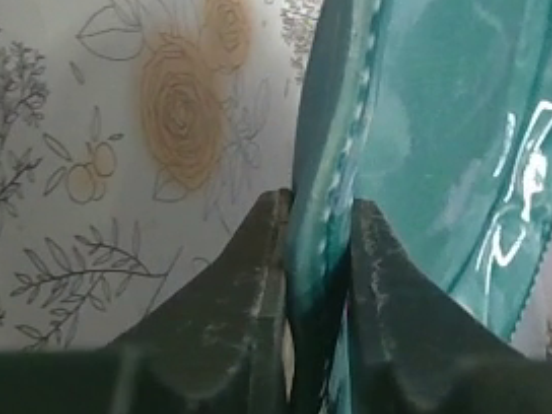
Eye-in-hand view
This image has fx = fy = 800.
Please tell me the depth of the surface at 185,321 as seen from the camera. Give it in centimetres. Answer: 8.9 centimetres.
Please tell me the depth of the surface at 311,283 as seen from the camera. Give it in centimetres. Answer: 11.3 centimetres.
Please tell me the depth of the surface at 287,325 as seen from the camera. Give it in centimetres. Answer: 11.1 centimetres.
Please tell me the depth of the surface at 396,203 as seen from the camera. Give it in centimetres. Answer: 19.0 centimetres.
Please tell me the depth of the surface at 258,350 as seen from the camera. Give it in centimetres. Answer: 8.1 centimetres.
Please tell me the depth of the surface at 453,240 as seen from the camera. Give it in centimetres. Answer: 22.1 centimetres.
